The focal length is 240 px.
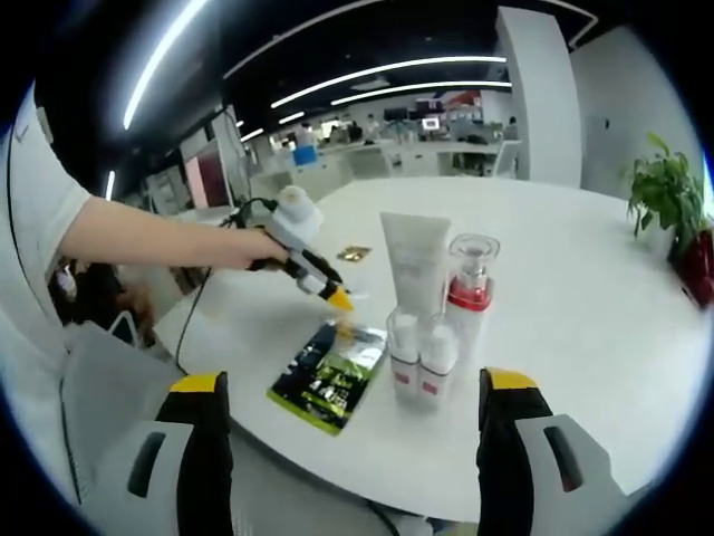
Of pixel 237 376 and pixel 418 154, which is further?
pixel 418 154

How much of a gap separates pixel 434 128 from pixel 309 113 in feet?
9.10

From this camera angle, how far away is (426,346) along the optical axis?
169 millimetres

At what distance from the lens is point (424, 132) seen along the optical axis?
431.8 centimetres

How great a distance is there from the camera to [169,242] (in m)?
0.23

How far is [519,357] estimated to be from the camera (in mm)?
230

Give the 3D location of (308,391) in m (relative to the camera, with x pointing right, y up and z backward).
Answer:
(-0.056, -0.153, -0.265)

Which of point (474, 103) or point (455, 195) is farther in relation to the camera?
point (474, 103)

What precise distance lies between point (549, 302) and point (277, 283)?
1.762 ft

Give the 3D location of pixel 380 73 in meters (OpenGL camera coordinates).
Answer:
(0.598, 4.206, -3.749)

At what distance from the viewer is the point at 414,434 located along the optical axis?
19.4 centimetres

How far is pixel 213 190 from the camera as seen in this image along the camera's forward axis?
67.1 centimetres

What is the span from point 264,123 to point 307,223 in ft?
18.32

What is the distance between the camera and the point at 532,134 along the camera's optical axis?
1.69m

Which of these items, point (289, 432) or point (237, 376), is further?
point (237, 376)

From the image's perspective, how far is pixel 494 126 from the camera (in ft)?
11.46

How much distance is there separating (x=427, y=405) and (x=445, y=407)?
0.02m
